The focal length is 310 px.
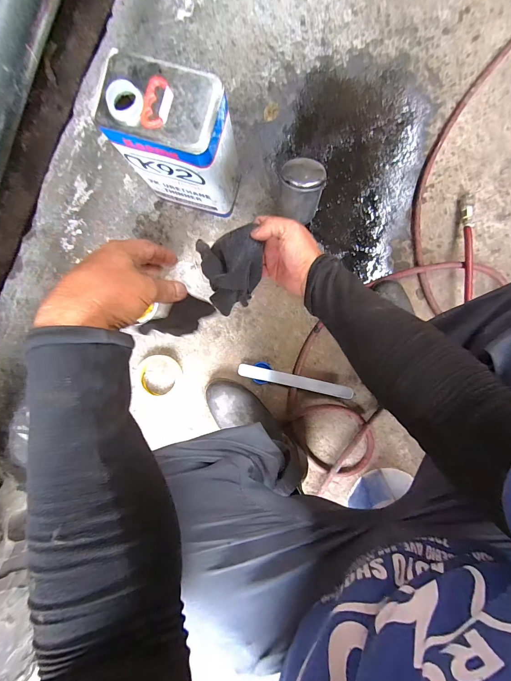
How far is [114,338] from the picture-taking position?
221 millimetres

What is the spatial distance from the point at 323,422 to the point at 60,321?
1.858 ft

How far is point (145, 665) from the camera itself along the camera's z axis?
179 millimetres

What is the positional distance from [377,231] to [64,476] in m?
0.638

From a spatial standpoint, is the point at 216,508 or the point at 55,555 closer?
the point at 55,555

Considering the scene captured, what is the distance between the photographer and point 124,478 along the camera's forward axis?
20.6cm

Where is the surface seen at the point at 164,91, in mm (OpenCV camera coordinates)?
(-119, -328, 408)

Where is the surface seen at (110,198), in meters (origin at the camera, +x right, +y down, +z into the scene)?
(-0.310, -0.303, 0.662)

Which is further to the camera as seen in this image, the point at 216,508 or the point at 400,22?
the point at 400,22

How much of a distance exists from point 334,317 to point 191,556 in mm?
270

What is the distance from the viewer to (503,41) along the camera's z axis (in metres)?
0.565

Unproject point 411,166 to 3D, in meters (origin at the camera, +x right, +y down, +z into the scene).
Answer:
(0.302, -0.336, 0.602)

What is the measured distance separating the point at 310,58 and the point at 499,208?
1.526 ft

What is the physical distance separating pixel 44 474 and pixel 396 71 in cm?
82.0

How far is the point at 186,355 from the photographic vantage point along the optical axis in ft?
2.204

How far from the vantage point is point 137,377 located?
668mm

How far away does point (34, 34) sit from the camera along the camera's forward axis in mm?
249

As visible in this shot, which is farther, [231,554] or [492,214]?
[492,214]

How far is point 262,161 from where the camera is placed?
634 millimetres

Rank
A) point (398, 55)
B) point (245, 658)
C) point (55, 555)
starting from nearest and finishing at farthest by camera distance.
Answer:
1. point (55, 555)
2. point (245, 658)
3. point (398, 55)

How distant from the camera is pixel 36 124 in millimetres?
732

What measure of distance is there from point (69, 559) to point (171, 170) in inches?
19.85

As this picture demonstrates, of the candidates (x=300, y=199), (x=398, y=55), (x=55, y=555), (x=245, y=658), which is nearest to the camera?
(x=55, y=555)
